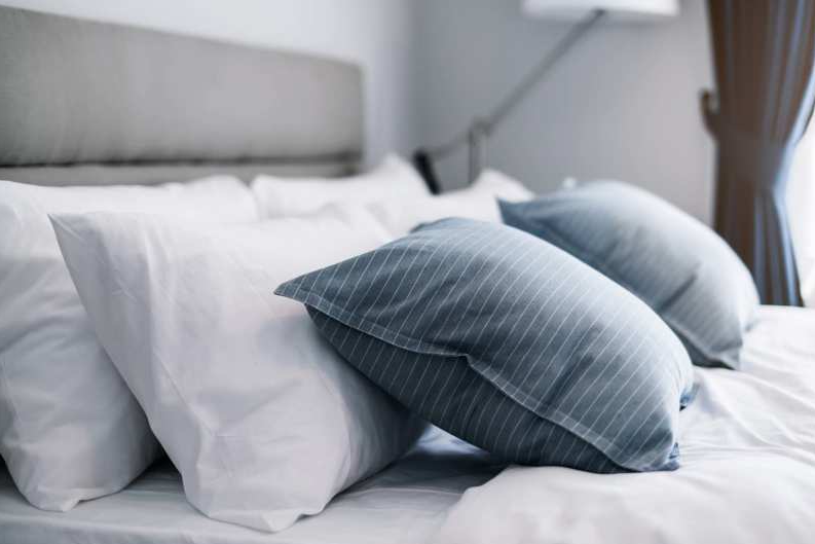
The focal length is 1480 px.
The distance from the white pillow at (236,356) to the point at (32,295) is 0.8 ft.
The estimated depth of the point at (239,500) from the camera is 4.9 ft.
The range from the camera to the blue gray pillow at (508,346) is 4.9 ft.
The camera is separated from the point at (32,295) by 5.2 ft.
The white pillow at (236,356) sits 5.1 ft from the camera.
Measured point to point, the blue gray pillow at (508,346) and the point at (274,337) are 0.8 ft apart.
